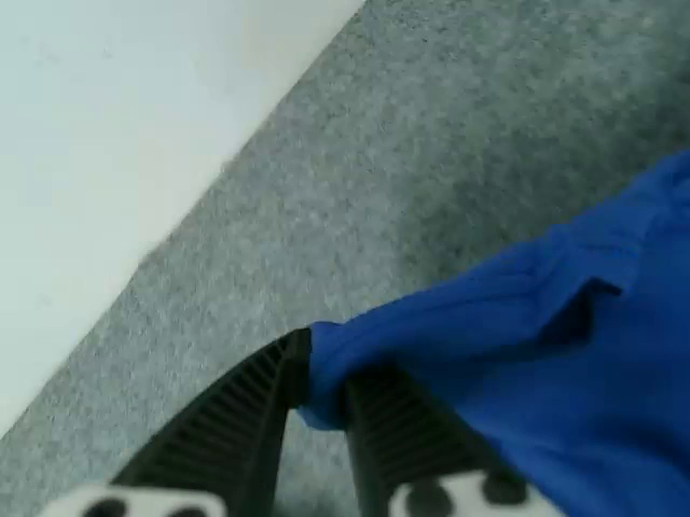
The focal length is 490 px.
From the camera's point of view, is pixel (x=225, y=183) more than 850 millimetres away? True or false?
Answer: false
Less than 600 millimetres between the lens and pixel (x=281, y=212)? True or false?
Answer: true
Who's farther from the camera here, pixel (x=426, y=401) or pixel (x=422, y=38)? Answer in a sentence.
Answer: I think pixel (x=422, y=38).
